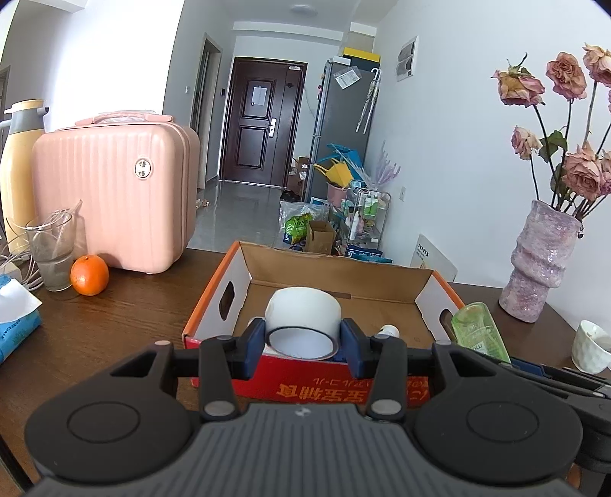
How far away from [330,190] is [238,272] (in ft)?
7.86

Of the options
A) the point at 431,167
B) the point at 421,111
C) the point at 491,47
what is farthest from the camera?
the point at 421,111

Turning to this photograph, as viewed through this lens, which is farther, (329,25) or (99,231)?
(329,25)

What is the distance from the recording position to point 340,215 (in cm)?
233.3

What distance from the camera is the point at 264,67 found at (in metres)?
3.75

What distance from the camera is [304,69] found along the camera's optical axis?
378.3cm

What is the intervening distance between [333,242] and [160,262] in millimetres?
1879

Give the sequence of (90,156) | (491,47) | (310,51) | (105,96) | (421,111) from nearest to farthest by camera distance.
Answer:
(90,156)
(491,47)
(421,111)
(105,96)
(310,51)

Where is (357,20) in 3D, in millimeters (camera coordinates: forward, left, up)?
(2531, -639, 2814)

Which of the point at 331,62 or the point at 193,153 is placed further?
the point at 331,62

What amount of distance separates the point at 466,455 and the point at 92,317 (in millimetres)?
406

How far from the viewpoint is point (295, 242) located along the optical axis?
2.49 metres

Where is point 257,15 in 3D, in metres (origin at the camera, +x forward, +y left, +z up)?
(2.949, 0.658, 3.386)

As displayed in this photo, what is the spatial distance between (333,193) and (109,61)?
263.7 centimetres

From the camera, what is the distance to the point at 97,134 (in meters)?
0.30

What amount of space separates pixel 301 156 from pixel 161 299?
4.33 metres

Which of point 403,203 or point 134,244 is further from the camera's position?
point 403,203

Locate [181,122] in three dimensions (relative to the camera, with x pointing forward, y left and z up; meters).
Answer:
(2.638, 1.316, 1.422)

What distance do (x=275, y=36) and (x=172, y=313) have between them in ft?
15.39

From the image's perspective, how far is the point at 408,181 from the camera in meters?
1.68

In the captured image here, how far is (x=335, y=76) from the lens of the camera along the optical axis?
243.6cm

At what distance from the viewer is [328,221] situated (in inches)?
99.98

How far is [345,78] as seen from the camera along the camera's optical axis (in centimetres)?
244.4
